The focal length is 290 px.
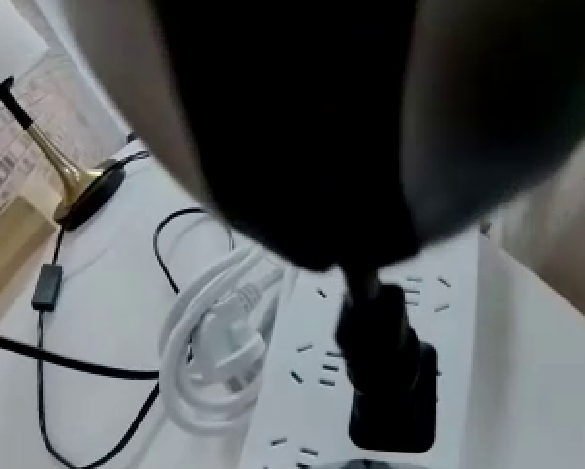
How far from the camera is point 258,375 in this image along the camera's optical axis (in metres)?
0.130

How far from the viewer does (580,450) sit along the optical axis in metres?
0.065

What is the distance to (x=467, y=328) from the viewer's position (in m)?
0.106

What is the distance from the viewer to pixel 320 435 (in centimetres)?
10.2

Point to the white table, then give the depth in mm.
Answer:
[578, 417], 76 mm

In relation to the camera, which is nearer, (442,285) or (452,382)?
(452,382)

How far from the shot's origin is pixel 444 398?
0.088 meters

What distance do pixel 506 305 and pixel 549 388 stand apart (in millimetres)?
53

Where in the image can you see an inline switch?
[45,285]

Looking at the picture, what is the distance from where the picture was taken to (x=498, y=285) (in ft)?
0.462

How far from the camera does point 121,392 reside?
0.183 meters

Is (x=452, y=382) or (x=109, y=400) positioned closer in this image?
(x=452, y=382)

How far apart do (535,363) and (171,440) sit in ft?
0.696

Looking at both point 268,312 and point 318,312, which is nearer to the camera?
point 318,312

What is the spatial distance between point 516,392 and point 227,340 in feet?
0.480

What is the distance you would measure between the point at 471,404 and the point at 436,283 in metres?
0.062

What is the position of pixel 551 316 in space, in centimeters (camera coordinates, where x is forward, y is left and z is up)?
(11.6, -14.1, -3.7)

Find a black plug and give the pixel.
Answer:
(388, 388)

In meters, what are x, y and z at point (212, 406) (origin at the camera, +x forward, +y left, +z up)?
(0.117, 0.040, -0.074)

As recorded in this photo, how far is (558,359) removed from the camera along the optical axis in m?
0.099

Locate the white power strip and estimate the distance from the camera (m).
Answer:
[326, 365], 0.114 m
